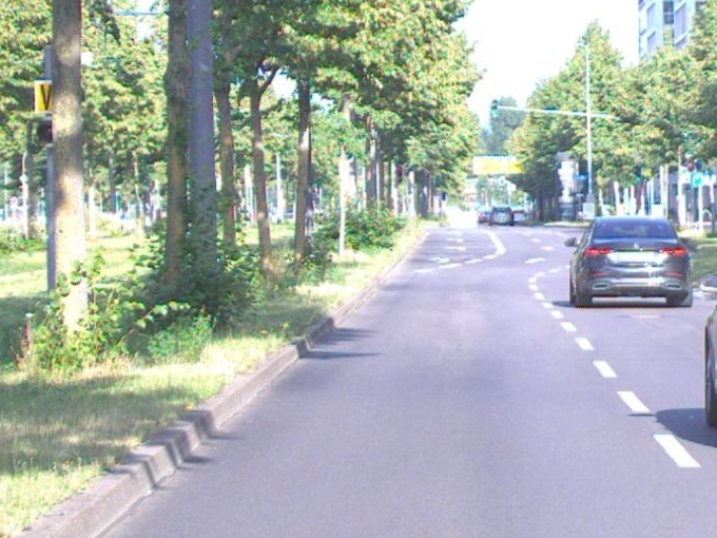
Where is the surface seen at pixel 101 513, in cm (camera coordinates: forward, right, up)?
(1618, -114, -108)

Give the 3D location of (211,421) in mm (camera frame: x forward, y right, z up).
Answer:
(23028, -932, -961)

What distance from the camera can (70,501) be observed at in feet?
53.8

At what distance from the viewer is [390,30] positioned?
196 ft

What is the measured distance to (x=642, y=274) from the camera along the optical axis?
54.8 meters

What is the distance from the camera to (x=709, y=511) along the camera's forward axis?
18.0 meters

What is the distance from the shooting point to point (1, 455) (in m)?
19.0

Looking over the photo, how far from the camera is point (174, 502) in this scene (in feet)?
61.5

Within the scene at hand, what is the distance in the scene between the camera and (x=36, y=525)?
1517cm

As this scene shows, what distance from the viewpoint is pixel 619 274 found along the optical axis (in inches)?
2164

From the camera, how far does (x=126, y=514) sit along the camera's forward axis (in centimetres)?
1694
